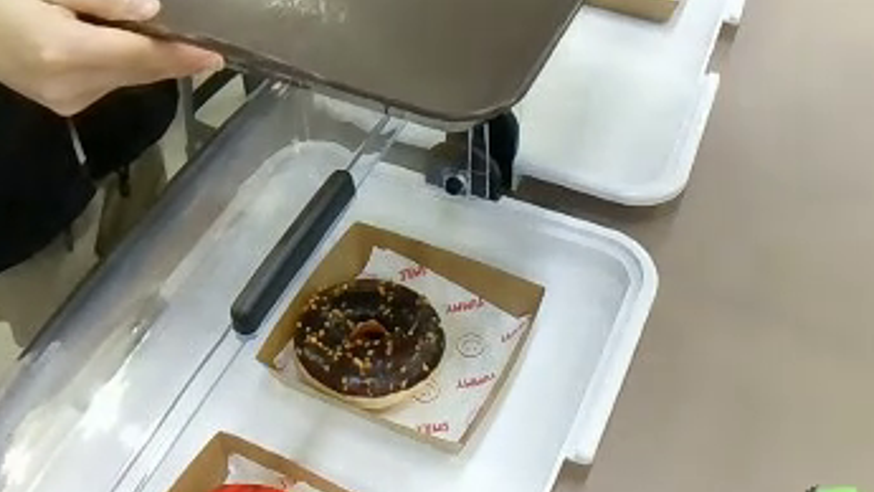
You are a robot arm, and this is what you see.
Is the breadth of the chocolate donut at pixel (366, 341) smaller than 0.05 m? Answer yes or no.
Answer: no
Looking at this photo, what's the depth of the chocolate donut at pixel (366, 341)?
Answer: The camera is 56.0 cm from the chocolate donut at pixel (366, 341).
